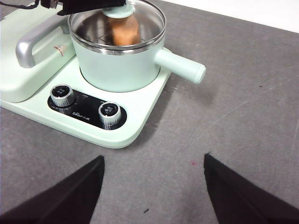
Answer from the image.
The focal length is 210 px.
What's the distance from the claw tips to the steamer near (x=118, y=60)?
About 221 millimetres from the steamer near (x=118, y=60).

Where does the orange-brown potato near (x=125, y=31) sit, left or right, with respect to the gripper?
Left, that's it.

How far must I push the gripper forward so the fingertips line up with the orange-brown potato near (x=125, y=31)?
Estimated 260 millimetres.

